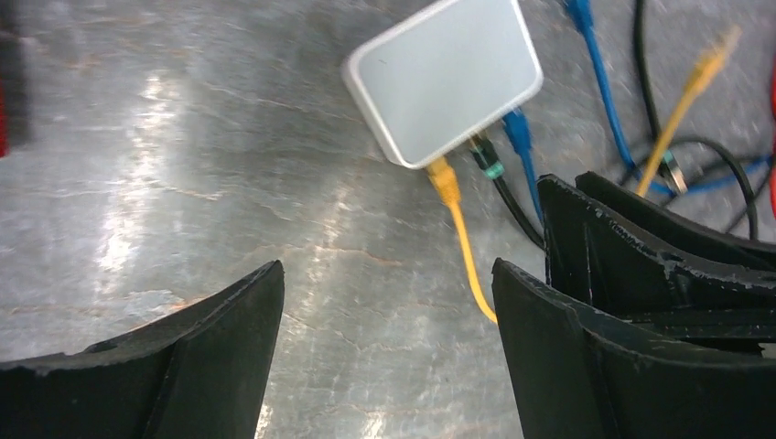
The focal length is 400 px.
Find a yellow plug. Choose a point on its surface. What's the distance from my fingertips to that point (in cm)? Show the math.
Where the fingertips would meet: pixel (389, 270), depth ~ 14.9 cm
Yellow plug: pixel (709, 64), depth ~ 32.6 cm
Forward = object depth - fingertip depth = 32.6 - 14.9 = 17.7 cm
Right of the fingertips ~ 26.4 cm
Down from the fingertips ~ -14.9 cm
Total distance = sqrt(forward**2 + right**2 + down**2) = sqrt(17.7**2 + 26.4**2 + (-14.9)**2) = 35.1 cm
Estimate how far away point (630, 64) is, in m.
0.294
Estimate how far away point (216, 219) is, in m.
0.216
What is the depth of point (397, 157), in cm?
22.0
